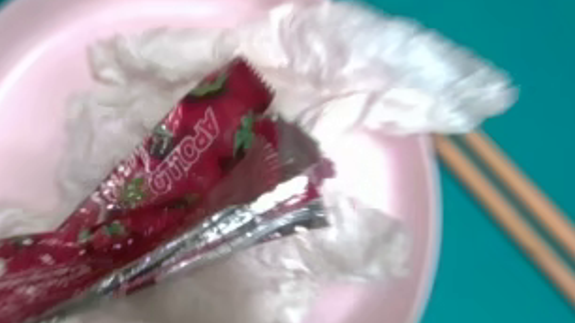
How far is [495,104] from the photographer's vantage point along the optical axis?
0.664ft

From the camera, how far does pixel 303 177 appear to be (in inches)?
7.36

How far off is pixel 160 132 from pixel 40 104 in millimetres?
60

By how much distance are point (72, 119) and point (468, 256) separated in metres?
0.157

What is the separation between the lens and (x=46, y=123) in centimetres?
22.6

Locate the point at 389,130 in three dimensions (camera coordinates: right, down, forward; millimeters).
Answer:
(33, -10, 212)

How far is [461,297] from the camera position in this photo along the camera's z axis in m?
0.237

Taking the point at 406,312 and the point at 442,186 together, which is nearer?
the point at 406,312

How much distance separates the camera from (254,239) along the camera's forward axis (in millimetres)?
190

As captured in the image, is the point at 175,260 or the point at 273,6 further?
the point at 273,6

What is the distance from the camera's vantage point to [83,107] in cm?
22.8

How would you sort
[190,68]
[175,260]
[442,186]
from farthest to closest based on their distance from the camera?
[442,186] > [190,68] > [175,260]

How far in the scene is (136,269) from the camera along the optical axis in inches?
7.05

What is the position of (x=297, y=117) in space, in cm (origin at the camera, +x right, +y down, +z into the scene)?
(0.3, -1.4, 20.5)

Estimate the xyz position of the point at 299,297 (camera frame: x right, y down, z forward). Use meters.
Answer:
(0.004, 0.048, 0.216)

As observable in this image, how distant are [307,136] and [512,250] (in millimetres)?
96

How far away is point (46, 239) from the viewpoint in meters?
0.179

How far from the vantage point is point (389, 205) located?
0.739 feet

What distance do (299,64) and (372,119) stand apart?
30mm

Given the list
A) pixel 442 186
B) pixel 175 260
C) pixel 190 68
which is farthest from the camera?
pixel 442 186

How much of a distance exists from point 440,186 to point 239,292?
3.37 inches

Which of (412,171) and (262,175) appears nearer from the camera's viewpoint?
(262,175)

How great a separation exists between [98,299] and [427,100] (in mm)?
120
